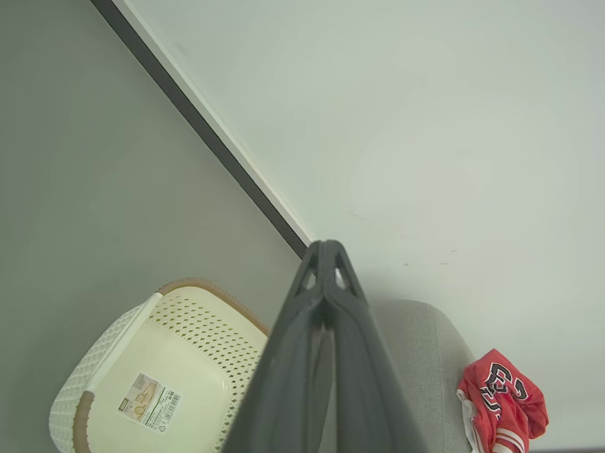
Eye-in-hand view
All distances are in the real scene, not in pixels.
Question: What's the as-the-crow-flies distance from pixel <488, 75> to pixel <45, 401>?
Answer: 79.6 cm

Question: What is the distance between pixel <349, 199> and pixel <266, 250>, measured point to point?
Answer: 24.1 cm

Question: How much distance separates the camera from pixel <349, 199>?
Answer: 69.9 cm

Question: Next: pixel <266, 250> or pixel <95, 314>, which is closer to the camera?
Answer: Pixel <95, 314>

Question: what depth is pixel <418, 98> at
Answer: 54.7 cm

